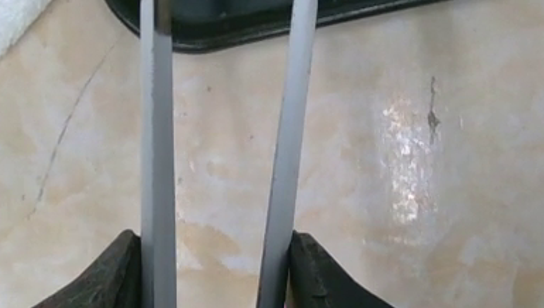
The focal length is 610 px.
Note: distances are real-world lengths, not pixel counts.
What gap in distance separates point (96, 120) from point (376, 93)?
11.7 cm

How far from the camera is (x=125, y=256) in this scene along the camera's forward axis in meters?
0.121

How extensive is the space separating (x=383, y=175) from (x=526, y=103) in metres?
0.066

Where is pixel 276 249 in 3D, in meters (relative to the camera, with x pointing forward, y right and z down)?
(0.135, 0.001, 0.021)

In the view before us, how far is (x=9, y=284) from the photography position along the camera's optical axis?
25.2 centimetres

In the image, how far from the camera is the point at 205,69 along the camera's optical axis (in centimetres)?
25.4

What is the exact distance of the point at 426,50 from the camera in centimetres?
25.6

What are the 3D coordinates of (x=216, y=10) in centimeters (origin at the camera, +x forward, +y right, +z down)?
(25.3, -2.3, -5.9)

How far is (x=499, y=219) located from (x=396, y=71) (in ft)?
0.245

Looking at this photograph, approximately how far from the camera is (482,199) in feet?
0.843

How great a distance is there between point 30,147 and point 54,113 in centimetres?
1.8

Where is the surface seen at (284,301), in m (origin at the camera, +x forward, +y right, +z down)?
(0.134, 0.003, 0.032)

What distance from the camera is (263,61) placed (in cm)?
25.5

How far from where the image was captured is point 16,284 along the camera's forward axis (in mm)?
252

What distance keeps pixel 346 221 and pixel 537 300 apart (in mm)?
85

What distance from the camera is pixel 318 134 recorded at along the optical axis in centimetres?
25.5

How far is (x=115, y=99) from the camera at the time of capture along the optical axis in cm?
25.3

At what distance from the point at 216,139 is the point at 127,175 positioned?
0.040 m
